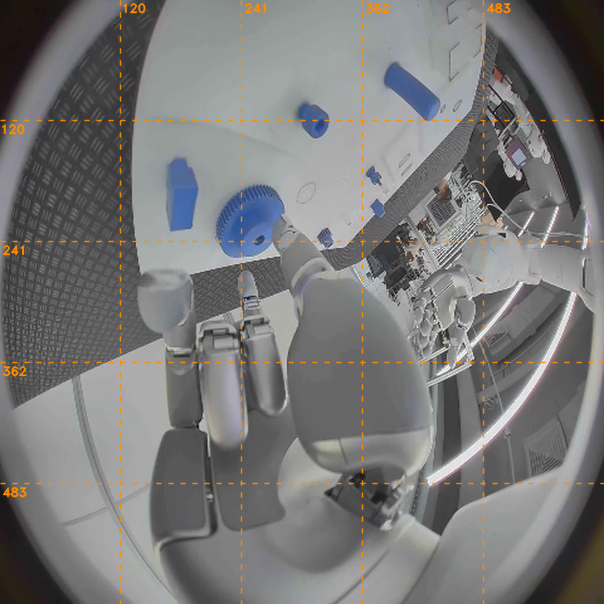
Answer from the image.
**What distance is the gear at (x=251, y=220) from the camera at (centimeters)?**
11.9 cm

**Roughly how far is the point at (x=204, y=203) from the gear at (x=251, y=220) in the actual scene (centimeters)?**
3.6 cm

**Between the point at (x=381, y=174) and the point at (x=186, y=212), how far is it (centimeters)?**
25.1 cm

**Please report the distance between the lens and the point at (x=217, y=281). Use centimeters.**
19.2 cm

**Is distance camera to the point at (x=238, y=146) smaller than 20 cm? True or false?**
True

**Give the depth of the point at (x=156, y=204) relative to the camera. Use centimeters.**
6.8 cm

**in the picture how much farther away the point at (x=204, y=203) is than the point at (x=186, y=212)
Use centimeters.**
2.8 cm

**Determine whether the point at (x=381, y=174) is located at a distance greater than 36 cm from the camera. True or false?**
False

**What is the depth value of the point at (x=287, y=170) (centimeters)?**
12.1 cm

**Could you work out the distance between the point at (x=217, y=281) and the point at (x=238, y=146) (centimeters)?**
13.9 cm

